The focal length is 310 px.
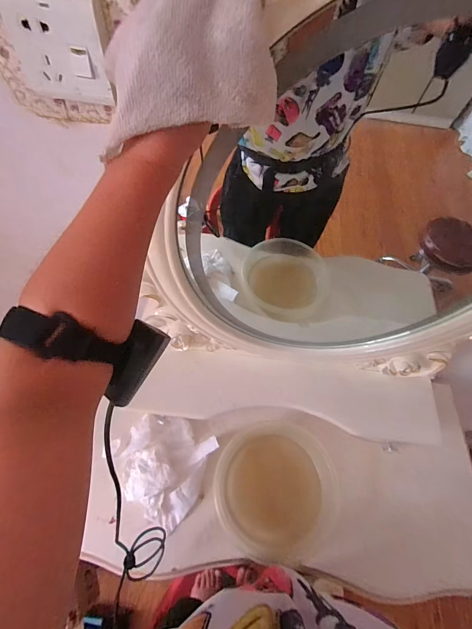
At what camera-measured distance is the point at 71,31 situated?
27.9cm

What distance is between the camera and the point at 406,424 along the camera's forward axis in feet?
2.496

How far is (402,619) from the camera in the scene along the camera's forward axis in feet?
2.024

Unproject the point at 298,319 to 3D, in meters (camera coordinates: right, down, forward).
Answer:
(0.179, 0.014, 0.885)

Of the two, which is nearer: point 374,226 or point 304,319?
point 304,319

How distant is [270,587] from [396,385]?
0.666 meters

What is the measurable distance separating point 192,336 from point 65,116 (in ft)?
1.355

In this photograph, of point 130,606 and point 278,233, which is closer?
point 278,233

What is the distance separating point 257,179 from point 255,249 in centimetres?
19.8

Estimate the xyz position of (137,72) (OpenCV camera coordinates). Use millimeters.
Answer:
(-59, -146, 187)

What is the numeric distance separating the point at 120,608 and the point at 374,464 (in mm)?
1145

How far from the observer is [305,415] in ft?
2.460

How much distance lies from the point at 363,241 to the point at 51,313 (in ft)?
6.702

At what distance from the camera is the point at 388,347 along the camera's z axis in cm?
63.7

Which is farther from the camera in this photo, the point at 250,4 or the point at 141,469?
the point at 141,469

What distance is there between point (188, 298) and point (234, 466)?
0.426m

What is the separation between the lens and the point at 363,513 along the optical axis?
27.61 inches

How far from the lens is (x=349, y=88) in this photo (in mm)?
550

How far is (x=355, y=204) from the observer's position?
1.942 meters

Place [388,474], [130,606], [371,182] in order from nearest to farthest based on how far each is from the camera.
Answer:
1. [388,474]
2. [130,606]
3. [371,182]

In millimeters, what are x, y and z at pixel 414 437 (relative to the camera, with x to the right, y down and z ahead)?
(430, 296, 747)

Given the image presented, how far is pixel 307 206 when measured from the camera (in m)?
1.009

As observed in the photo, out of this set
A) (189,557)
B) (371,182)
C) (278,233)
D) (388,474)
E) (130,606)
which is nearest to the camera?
(189,557)
